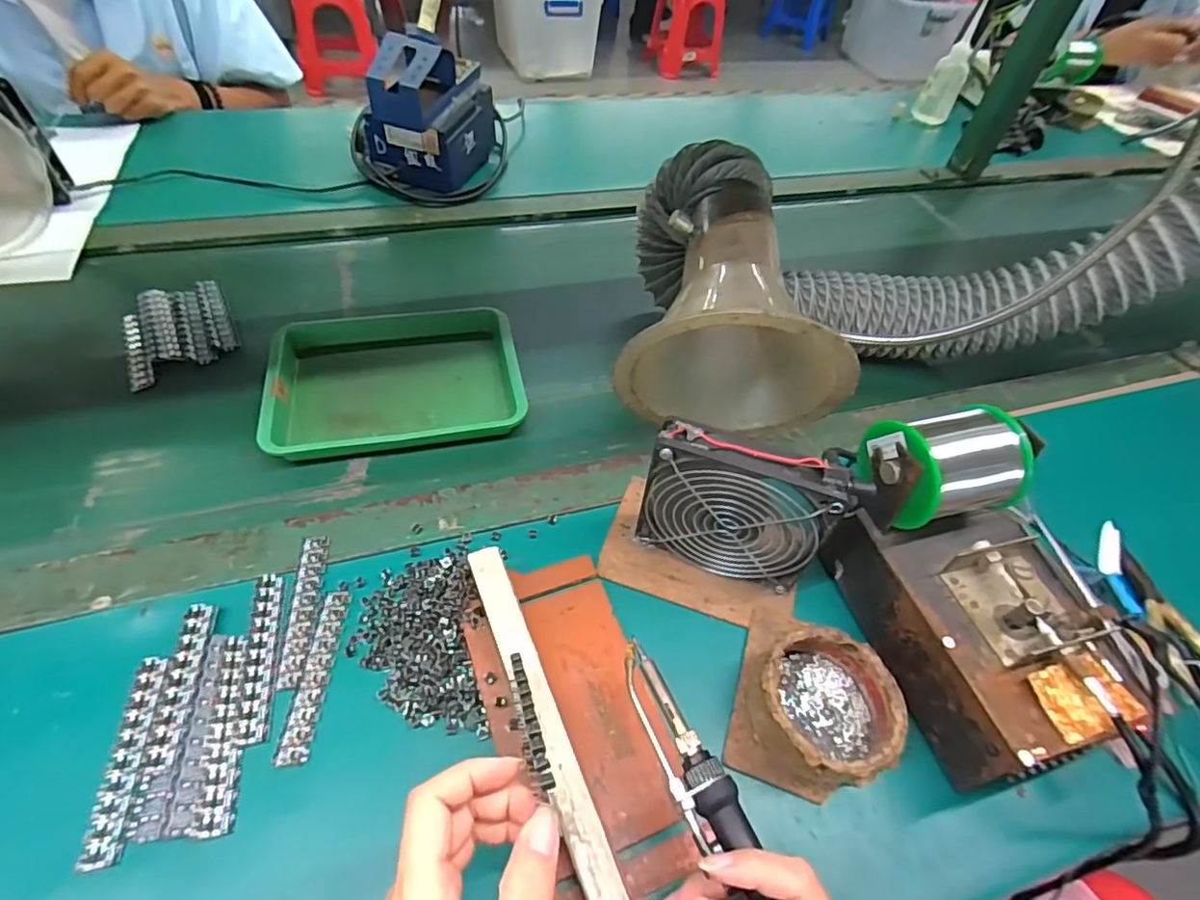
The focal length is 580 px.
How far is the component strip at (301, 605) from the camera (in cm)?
39.3
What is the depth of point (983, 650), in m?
0.34
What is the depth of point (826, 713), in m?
0.34
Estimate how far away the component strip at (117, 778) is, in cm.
33.0
